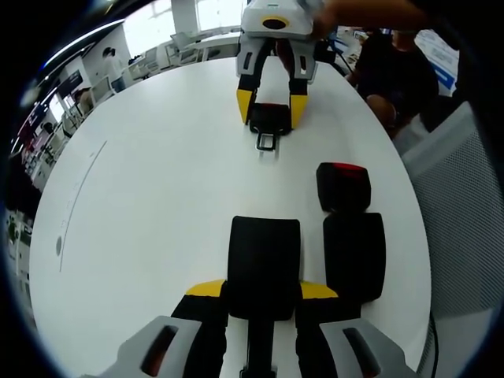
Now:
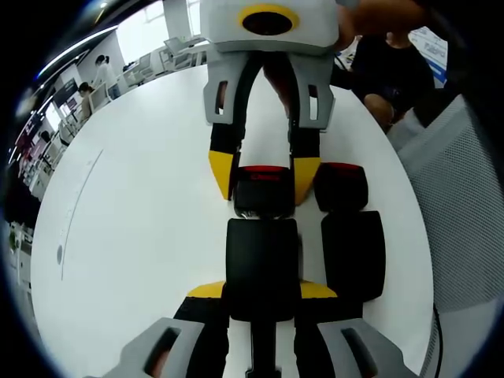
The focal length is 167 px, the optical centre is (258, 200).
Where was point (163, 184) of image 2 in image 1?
[165, 179]
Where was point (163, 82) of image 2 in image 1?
[168, 76]
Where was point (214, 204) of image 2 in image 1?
[217, 201]
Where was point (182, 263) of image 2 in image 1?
[182, 259]
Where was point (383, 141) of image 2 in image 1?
[387, 144]
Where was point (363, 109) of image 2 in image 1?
[369, 111]
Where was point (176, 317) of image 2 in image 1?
[173, 315]
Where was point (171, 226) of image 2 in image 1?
[172, 222]
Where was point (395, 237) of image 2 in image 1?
[396, 241]
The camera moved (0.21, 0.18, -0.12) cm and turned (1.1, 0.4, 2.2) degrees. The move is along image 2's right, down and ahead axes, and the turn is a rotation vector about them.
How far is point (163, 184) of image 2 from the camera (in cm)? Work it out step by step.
Match in image 1: (165, 179)
Lens distortion: too large to triangulate
Depth ≈ 17.3 cm
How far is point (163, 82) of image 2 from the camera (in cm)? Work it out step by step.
Match in image 1: (168, 76)
Lens distortion: too large to triangulate
Depth ≈ 35.0 cm
